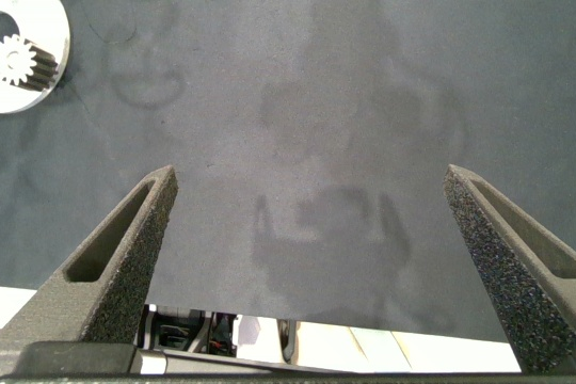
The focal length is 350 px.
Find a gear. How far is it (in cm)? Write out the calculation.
Location: (25, 63)
Opposite edges: (14, 85), (34, 43)
Apparent size = √((34 - 14)² + (85 - 43)²) = 47 px
Actual size ≈ 4.0 cm
Distance = focal length · actual size / apparent size = 350 · 4.0 / 47 = 29.8 cm
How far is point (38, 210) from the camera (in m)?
0.327
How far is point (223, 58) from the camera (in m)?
0.302
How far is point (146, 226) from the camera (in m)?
0.097
